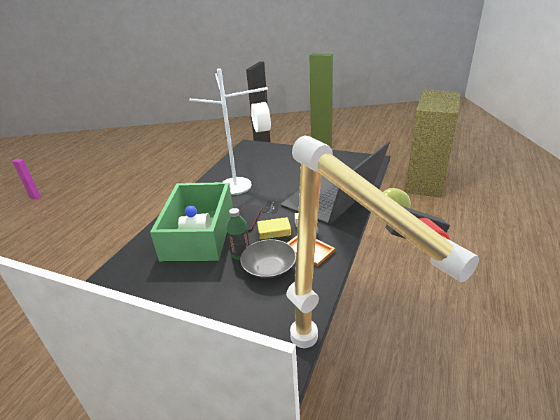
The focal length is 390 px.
The straight-line distance between the card at pixel (x=271, y=206) and the bottle at pixel (x=236, y=234) is 0.3 meters.
The straight-line distance between pixel (x=263, y=103) and the sponge at pixel (x=274, y=229) is 0.5 meters.
The straight-line distance between pixel (x=176, y=283) and pixel (x=455, y=127) is 2.2 meters.
The straight-line distance between pixel (x=426, y=284) and pixel (x=320, y=304) is 1.3 meters.
The straight-line distance between pixel (x=291, y=318) and pixel (x=214, y=199) is 0.6 meters.
The card at pixel (x=271, y=206) has a depth from the camera of 1.5 meters.
Between the sponge at pixel (x=274, y=229) and pixel (x=320, y=304), the one more in the foreground is pixel (x=320, y=304).
